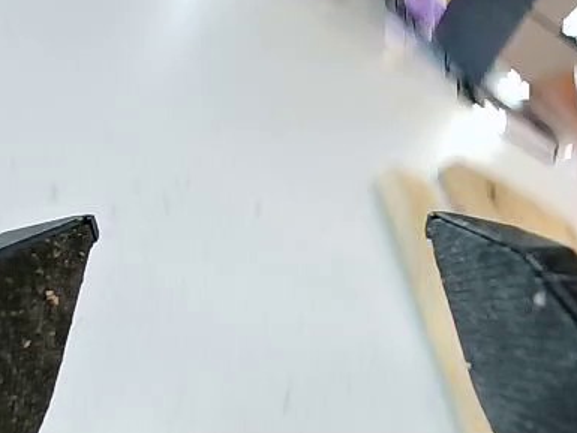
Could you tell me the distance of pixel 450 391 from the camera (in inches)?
8.16

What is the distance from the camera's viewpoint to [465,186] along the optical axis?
346mm

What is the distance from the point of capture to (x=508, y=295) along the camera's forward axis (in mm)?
75

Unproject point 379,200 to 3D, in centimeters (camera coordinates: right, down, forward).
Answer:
(5.8, -1.1, 29.6)

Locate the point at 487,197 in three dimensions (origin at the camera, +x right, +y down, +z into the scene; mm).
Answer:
(148, -15, 355)

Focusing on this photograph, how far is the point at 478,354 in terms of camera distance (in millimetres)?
84

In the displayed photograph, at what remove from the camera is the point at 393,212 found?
0.278 m

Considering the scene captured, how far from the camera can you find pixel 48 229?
79 millimetres

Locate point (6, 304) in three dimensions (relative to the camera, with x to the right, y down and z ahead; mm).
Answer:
(-42, 13, 65)

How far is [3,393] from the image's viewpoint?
0.065 meters

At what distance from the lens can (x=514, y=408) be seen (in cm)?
7.4

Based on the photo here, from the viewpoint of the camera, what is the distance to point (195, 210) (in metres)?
0.195
